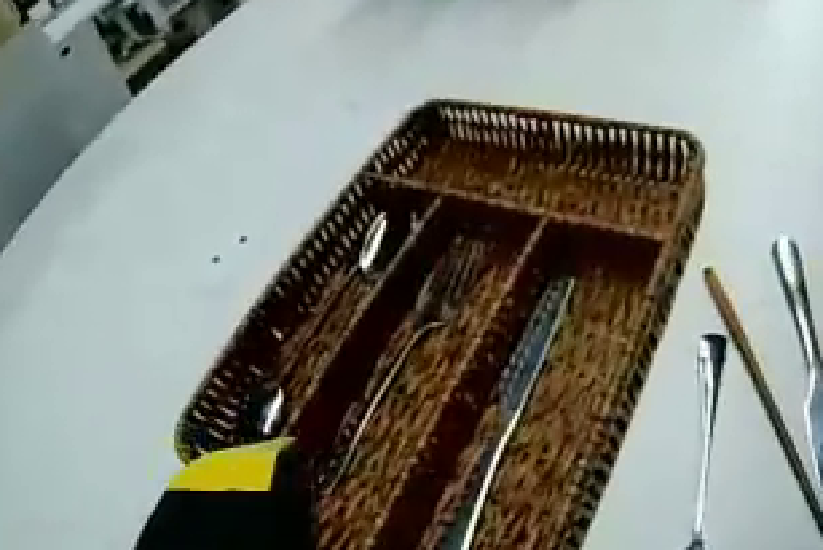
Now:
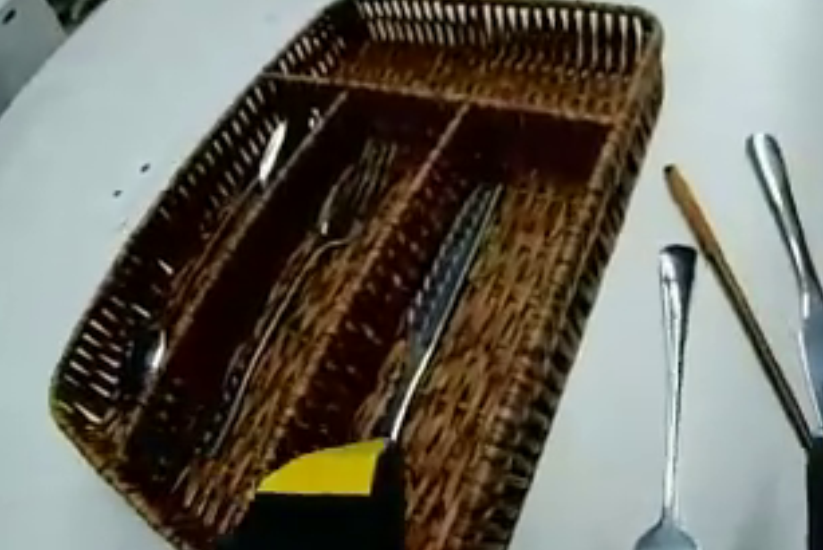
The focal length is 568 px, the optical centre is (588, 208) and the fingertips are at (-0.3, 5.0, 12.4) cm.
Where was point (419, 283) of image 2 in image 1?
[507, 359]
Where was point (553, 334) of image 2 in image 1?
[617, 405]
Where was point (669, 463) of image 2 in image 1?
[700, 501]
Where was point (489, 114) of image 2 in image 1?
[564, 226]
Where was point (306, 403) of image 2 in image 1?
[424, 455]
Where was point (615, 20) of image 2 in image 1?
[665, 140]
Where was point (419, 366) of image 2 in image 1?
[509, 425]
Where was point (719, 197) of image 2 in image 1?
[747, 294]
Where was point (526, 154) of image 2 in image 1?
[593, 257]
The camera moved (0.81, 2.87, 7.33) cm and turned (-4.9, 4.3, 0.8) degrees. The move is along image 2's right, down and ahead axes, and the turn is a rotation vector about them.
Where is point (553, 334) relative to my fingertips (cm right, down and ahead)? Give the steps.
Same point in image 1: (617, 405)
Lens distortion: too large to triangulate
Depth ≈ 21.3 cm
Right of the camera = (x - centre x) * depth / focal length = (553 - 588) * 21.3 / 568 = -1.3 cm
Down from the camera = (y - centre y) * depth / focal length = (334 - 208) * 21.3 / 568 = 4.7 cm
From the fingertips = (right, down, depth) - fingertips = (-1.3, 4.7, 21.3) - (-0.3, 5.0, 12.4) = (-1.0, -0.3, 8.9) cm
Between the fingers? no
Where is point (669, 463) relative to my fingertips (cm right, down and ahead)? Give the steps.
Same point in image 1: (700, 501)
Lens distortion: too large to triangulate
Depth ≈ 20.8 cm
Right of the camera ≈ 3.2 cm
Down from the camera ≈ 10.1 cm
From the fingertips = (right, down, depth) - fingertips = (3.2, 10.1, 20.8) - (-0.3, 5.0, 12.4) = (3.5, 5.1, 8.4) cm
Between the fingers? no
